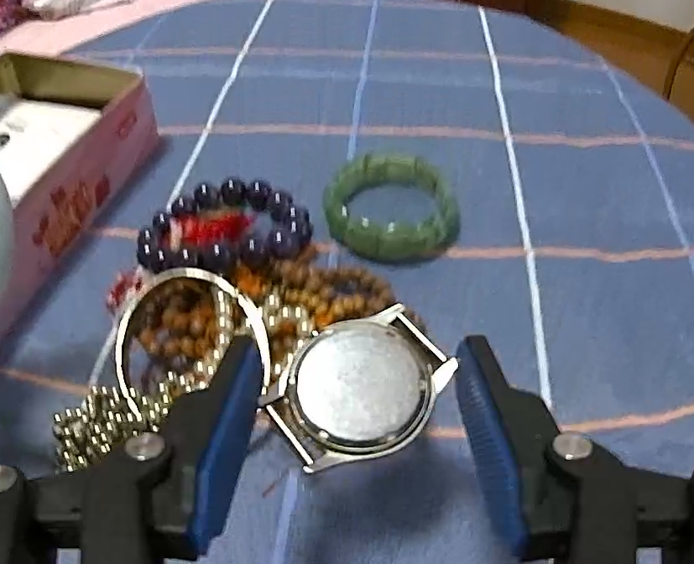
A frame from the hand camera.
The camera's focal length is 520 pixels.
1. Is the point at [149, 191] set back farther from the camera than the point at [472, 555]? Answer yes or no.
Yes
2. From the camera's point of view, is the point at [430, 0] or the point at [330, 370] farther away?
The point at [430, 0]
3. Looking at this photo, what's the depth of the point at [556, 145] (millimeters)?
283 millimeters
